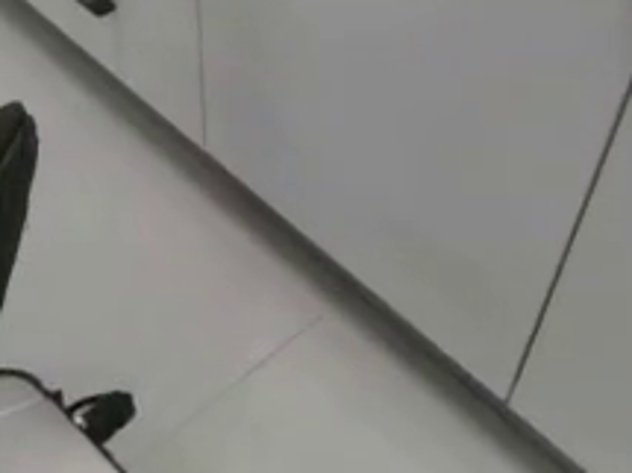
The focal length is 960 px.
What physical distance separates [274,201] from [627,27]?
0.480 meters

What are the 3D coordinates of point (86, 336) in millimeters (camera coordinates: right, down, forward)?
(-229, 97, 969)

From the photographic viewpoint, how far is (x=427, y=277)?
79.6 centimetres

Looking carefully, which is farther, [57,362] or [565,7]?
[57,362]

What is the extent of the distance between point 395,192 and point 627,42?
0.284 meters

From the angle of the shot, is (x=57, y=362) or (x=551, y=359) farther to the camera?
(x=57, y=362)

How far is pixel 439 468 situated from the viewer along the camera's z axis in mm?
885

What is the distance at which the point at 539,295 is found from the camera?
0.691m

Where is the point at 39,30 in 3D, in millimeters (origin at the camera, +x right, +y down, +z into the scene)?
(-357, -266, 1218)

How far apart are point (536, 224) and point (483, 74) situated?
11.2cm

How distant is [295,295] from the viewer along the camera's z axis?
3.261 ft

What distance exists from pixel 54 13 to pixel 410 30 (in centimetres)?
57.8

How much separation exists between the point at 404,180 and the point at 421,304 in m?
0.132

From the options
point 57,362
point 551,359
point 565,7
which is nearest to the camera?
point 565,7

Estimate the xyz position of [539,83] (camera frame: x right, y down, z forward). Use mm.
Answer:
(135, -94, 573)

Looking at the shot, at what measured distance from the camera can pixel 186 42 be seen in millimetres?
884

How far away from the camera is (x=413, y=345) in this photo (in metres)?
0.960

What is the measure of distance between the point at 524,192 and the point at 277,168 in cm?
30.6

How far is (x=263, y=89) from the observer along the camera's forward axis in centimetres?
82.5

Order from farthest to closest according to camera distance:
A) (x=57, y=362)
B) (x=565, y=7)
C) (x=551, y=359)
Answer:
(x=57, y=362) → (x=551, y=359) → (x=565, y=7)

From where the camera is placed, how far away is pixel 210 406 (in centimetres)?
92.5

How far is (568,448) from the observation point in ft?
2.540
